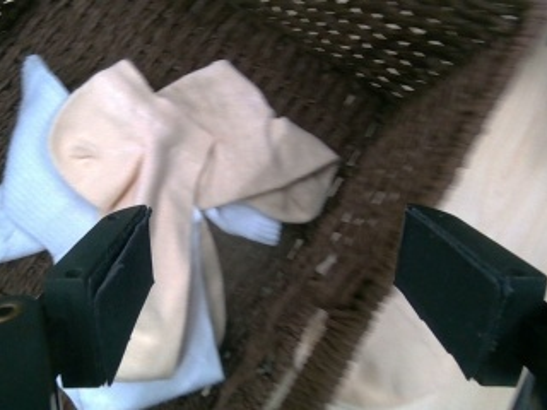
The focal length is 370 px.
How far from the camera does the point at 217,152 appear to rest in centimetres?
22.2

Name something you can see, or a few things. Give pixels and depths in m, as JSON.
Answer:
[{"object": "peach sock", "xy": [175, 146], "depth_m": 0.207}, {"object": "pale blue sock", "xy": [26, 200], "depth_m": 0.189}]

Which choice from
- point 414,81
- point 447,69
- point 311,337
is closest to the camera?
point 311,337

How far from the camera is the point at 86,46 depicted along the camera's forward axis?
0.23 m

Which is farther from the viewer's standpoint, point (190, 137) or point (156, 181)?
point (190, 137)

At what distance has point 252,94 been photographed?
0.22 meters

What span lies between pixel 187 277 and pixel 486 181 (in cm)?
22.8

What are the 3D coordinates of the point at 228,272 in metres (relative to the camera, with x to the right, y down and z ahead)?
(-0.029, 0.042, 0.230)

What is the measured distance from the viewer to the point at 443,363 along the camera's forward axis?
259 millimetres

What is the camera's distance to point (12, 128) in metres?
0.22

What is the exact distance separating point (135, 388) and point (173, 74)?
193 mm

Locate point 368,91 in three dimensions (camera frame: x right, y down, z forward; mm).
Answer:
(65, -79, 264)

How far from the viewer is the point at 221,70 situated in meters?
0.22

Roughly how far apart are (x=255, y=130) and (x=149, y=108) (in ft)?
0.20

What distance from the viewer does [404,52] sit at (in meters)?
0.21

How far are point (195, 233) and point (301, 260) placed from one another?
64 millimetres

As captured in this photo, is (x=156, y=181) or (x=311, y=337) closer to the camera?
(x=311, y=337)

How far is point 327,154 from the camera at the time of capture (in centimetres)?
23.1
